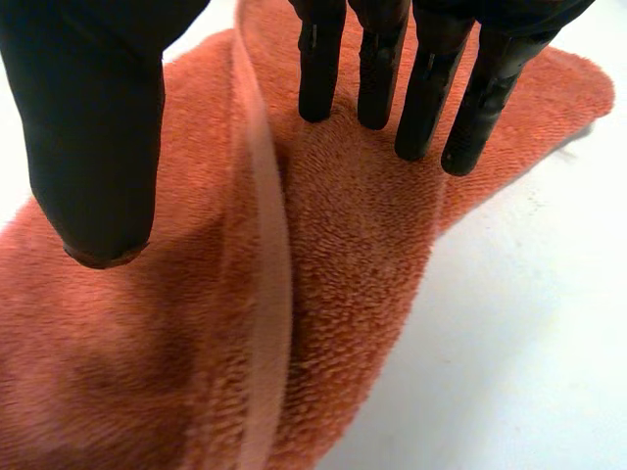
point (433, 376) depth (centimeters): 15.2
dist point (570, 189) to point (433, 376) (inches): 6.5
